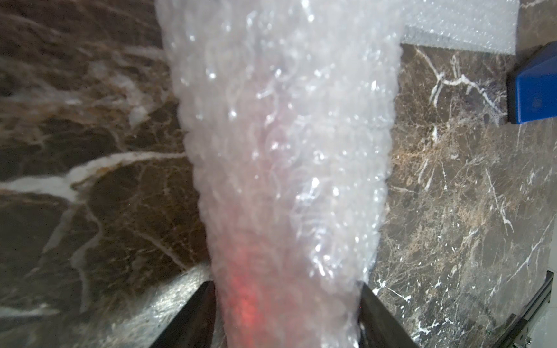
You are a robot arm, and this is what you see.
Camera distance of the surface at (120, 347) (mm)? Approx. 100 millimetres
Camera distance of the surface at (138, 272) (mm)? Approx. 100 millimetres
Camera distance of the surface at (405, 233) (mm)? Approx. 198 millimetres
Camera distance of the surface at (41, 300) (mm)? Approx. 85 millimetres
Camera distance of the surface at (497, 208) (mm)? Approx. 300 millimetres
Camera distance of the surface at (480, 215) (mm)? Approx. 276 millimetres
